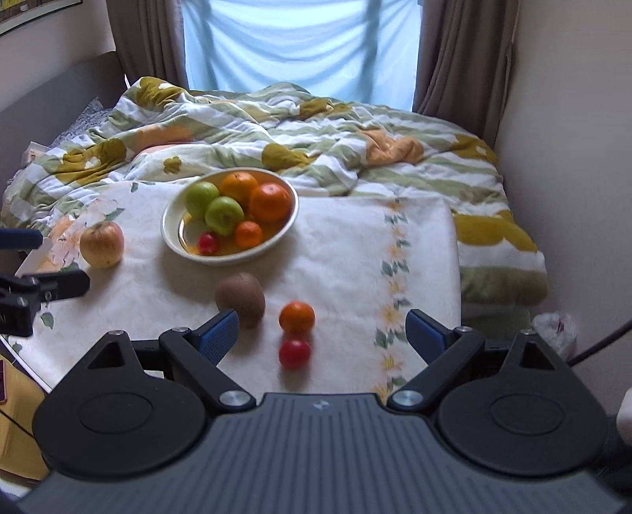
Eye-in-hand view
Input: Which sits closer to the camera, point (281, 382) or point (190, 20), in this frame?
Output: Point (281, 382).
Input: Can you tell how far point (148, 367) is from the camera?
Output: 79 millimetres.
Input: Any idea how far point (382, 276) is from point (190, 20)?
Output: 1735 millimetres.
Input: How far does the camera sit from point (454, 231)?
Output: 401 millimetres.
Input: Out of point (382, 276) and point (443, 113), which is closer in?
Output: Point (382, 276).
